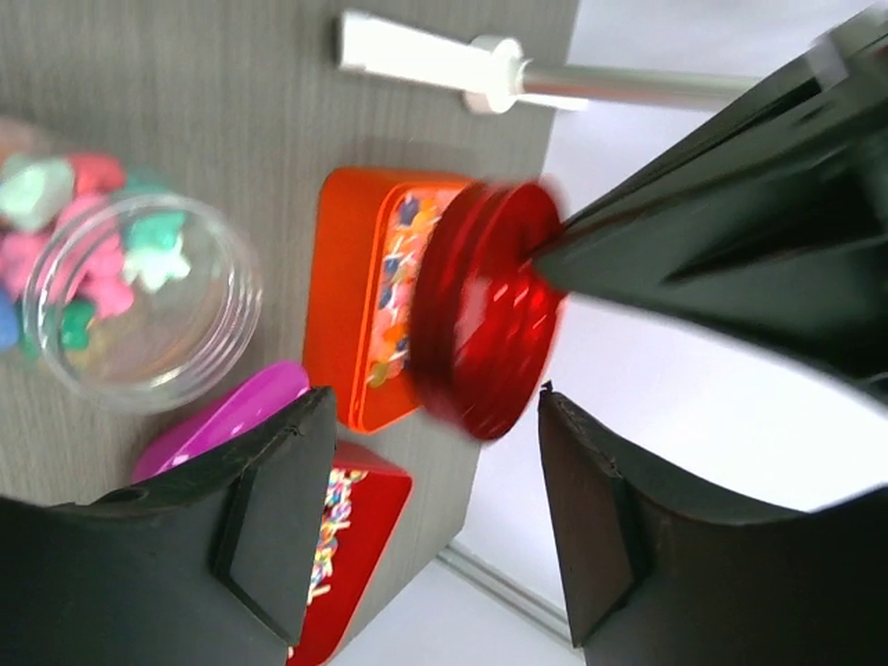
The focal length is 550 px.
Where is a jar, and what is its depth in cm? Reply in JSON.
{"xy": [131, 285], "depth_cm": 19.2}
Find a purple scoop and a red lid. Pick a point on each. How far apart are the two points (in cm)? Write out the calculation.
Purple scoop: pixel (279, 382), depth ≈ 31.8 cm
Red lid: pixel (486, 315), depth ≈ 13.4 cm
Offset in the image plane ≈ 11.2 cm
Depth offset = 31.8 − 13.4 = 18.4 cm
Distance = √(offset in the image plane² + depth offset²) = √(11.2² + 18.4²) = 21.5 cm
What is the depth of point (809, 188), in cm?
10.7
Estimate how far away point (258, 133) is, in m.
0.303
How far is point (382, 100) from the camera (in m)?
0.376
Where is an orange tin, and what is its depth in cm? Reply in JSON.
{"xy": [378, 214], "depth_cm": 33.4}
